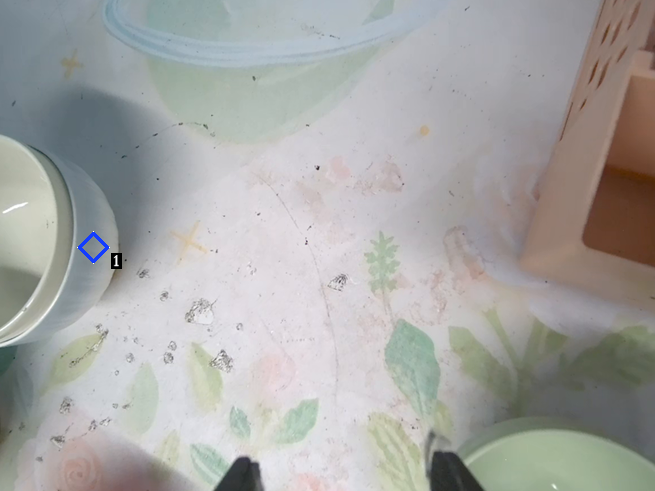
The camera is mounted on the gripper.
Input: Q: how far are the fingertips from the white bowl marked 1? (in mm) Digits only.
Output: 212
